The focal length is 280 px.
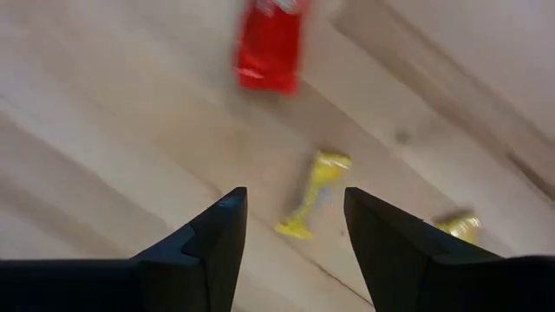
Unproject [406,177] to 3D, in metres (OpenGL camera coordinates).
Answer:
(0.080, -0.013, -0.173)

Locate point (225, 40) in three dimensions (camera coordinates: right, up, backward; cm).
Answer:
(-2.8, 6.4, -15.3)

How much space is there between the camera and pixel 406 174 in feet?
0.565

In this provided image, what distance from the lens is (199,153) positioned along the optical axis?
0.589ft

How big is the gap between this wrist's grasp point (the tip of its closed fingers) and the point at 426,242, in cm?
5.1

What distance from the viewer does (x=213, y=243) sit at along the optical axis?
0.204ft

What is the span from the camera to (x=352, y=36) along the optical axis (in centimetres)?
14.6

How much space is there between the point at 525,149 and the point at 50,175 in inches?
12.14

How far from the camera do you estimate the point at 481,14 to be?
137 mm

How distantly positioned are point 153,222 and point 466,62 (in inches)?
8.75

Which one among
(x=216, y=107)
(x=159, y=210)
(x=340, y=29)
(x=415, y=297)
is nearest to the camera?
(x=415, y=297)

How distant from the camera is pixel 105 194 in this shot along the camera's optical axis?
19.8 centimetres

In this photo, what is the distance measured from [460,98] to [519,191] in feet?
0.241

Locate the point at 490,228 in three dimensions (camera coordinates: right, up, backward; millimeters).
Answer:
(140, -47, -181)

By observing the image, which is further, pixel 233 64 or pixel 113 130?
pixel 113 130

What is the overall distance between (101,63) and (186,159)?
74mm

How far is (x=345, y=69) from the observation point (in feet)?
0.501

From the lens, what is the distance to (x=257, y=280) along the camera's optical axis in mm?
216

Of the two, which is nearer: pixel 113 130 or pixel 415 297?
pixel 415 297

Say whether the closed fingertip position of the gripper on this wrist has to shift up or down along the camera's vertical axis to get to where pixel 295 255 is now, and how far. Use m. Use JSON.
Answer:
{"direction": "down", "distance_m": 0.054}

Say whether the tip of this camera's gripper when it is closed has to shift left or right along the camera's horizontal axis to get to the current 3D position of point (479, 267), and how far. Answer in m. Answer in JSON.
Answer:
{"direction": "right", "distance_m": 0.025}

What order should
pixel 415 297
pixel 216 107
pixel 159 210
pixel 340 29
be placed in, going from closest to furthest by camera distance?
pixel 415 297 → pixel 340 29 → pixel 216 107 → pixel 159 210

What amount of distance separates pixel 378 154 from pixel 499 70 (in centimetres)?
7.5

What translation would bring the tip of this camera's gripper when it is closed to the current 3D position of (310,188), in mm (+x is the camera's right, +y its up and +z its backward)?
(11, -2, -72)

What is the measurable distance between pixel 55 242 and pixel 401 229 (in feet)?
0.855

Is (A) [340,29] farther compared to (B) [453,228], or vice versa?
(B) [453,228]

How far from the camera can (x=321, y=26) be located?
0.146 meters
